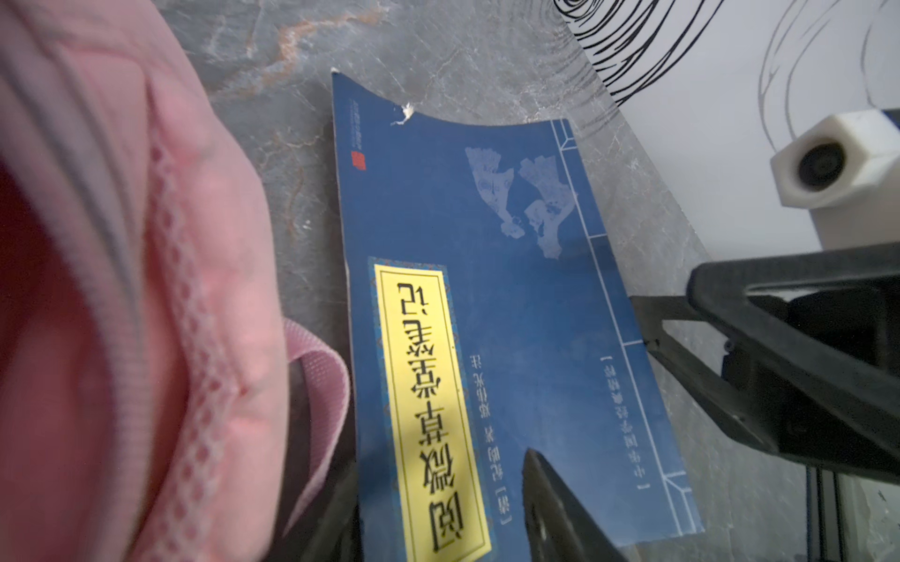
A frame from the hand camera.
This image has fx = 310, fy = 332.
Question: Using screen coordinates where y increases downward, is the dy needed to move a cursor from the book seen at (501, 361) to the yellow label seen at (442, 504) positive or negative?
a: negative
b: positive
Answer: b

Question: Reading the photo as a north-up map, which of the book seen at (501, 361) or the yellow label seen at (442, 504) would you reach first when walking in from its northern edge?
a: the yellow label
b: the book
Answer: b

